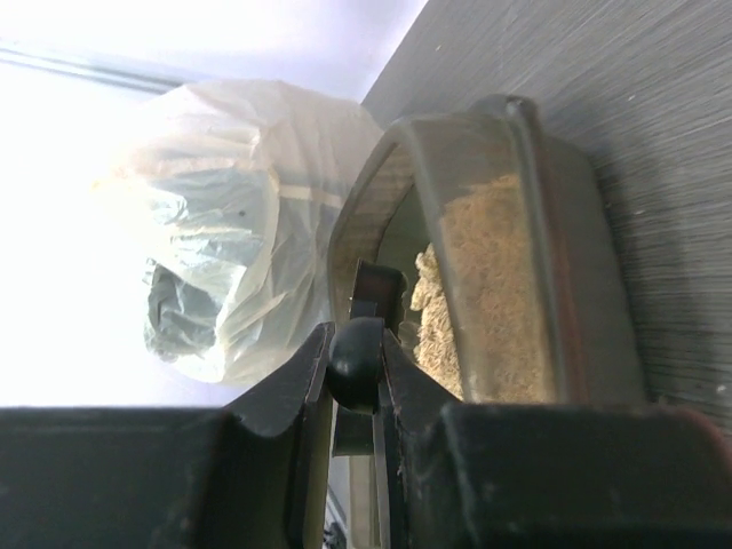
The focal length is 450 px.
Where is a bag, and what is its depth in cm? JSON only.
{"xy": [230, 180], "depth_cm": 31.0}
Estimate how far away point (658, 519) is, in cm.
3.0
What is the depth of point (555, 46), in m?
0.30
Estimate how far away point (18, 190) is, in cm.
79.0
